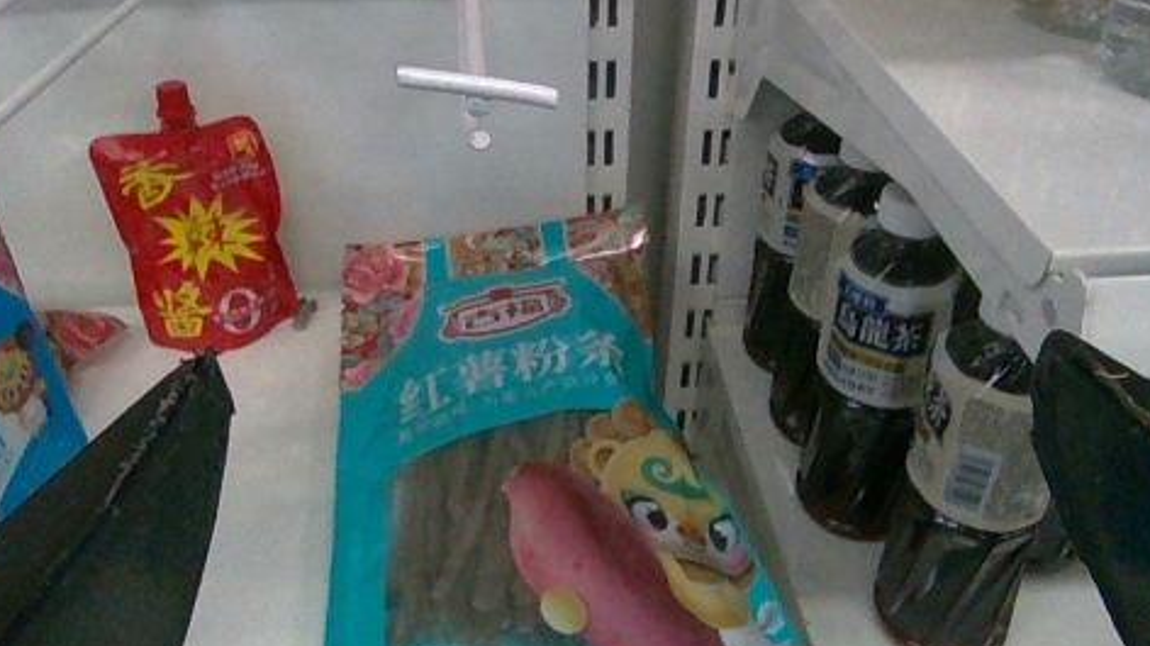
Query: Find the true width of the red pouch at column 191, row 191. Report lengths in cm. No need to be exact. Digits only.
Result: 9
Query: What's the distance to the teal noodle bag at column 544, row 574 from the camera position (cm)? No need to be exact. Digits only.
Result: 41
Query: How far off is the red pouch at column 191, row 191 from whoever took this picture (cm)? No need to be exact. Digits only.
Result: 57
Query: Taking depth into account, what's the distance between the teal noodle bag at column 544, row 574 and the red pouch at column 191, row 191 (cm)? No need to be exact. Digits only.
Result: 30
